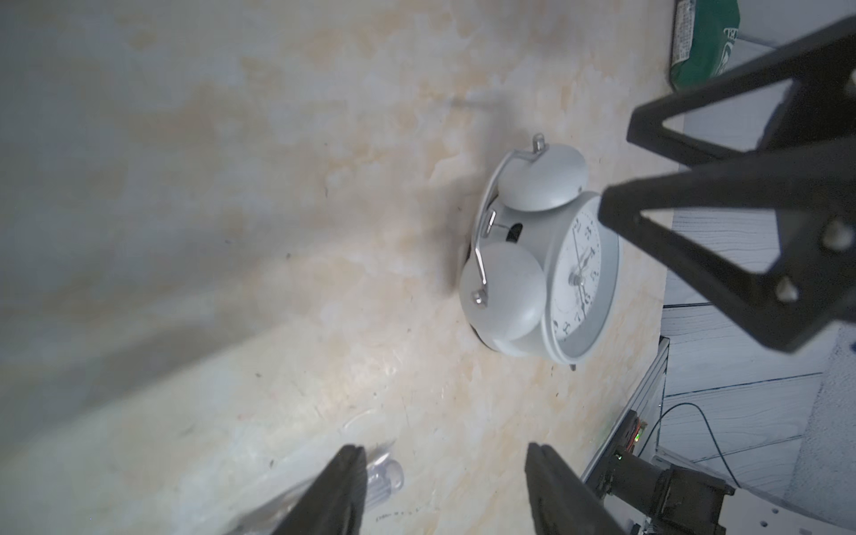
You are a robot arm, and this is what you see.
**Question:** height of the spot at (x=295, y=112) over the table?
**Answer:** 0.0 cm

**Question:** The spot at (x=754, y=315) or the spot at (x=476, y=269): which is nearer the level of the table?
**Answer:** the spot at (x=476, y=269)

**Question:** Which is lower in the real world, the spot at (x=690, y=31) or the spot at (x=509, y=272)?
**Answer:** the spot at (x=690, y=31)

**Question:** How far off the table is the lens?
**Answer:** 12.4 cm

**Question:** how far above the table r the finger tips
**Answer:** 6.3 cm

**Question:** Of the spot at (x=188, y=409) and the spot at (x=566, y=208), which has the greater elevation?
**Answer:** the spot at (x=566, y=208)

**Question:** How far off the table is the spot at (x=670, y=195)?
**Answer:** 10.0 cm

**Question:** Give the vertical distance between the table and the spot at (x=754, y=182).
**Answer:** 11.7 cm

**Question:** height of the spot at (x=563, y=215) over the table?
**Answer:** 4.9 cm

